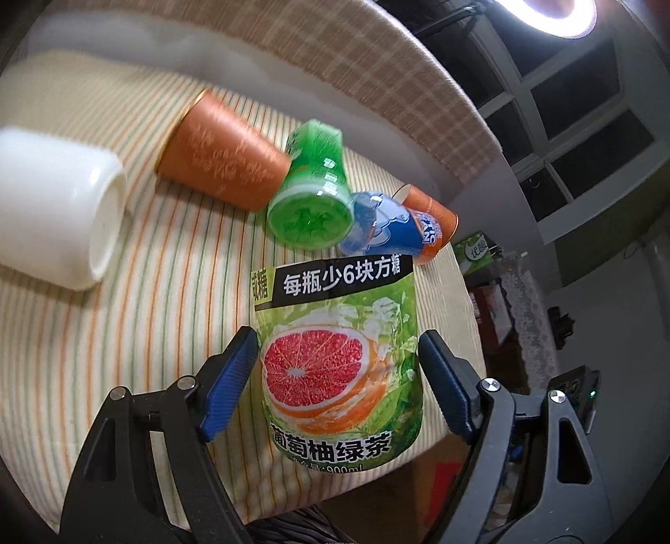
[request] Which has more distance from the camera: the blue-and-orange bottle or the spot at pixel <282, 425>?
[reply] The blue-and-orange bottle
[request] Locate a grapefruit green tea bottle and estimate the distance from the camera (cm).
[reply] <339, 364>, 8.5 cm
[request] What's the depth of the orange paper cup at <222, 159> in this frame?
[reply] 13.9 cm
